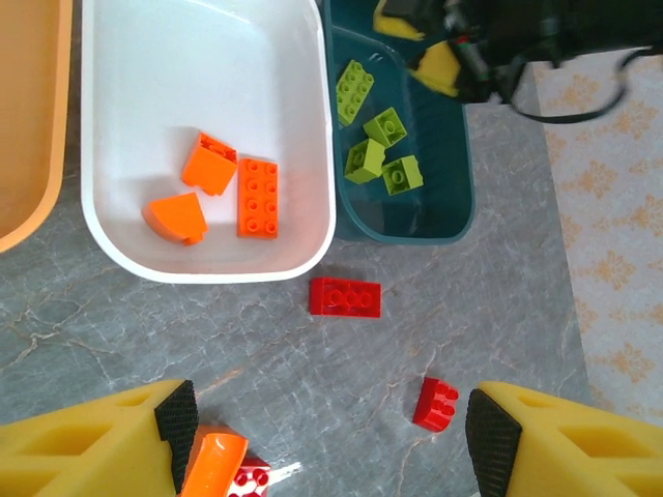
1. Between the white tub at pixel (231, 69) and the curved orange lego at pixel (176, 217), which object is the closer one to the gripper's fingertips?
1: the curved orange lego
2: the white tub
1: the curved orange lego
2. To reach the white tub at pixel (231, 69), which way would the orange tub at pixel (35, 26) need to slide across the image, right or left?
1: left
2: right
2: right
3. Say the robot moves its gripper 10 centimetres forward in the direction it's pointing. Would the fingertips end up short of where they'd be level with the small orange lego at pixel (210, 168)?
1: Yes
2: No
1: Yes
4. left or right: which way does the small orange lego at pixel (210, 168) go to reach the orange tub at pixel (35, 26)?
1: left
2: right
1: left
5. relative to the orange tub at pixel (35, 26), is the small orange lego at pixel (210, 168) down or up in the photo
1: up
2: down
2: down
